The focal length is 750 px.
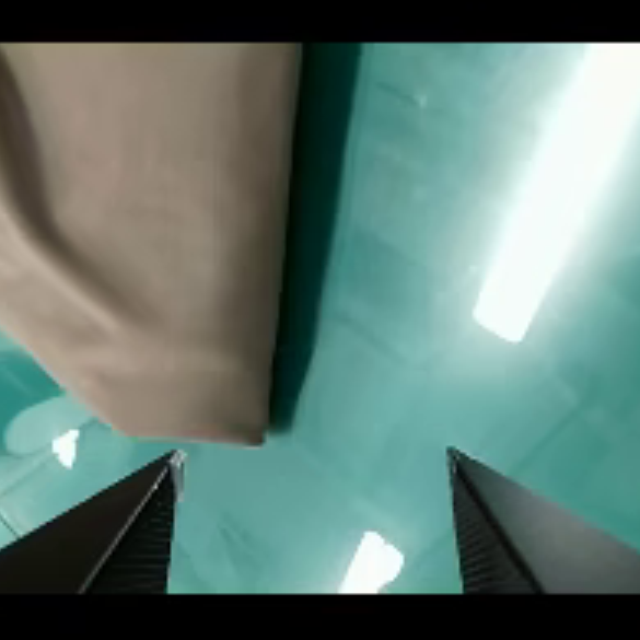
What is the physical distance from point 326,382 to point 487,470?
12.9 centimetres

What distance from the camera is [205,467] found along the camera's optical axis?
337mm

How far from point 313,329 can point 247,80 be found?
3.60 inches

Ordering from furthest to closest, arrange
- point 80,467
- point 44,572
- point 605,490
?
point 80,467 → point 605,490 → point 44,572

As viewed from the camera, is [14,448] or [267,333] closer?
[267,333]

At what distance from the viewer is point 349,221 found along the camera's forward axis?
0.823 ft

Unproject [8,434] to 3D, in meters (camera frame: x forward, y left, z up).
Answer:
(0.458, 0.195, -0.072)

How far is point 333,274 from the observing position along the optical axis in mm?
261

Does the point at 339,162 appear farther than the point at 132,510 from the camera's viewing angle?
Yes

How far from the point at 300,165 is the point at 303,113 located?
1.7 cm

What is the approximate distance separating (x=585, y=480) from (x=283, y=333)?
0.381ft

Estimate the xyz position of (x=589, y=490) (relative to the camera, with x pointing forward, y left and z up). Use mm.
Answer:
(227, -80, -51)

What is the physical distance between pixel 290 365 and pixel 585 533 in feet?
0.571

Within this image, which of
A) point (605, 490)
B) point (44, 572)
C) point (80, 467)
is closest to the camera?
point (44, 572)

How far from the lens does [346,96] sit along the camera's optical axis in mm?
239

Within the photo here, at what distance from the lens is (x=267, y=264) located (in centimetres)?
25.5

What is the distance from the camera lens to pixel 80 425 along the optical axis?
1.317 ft

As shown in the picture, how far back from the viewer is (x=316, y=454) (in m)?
0.291

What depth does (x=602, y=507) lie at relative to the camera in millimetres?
226

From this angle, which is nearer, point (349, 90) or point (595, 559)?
point (595, 559)

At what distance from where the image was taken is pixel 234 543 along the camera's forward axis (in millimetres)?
340

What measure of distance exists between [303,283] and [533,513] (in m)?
0.154

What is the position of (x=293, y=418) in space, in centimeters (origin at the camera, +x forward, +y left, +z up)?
(29.2, 1.0, -3.9)
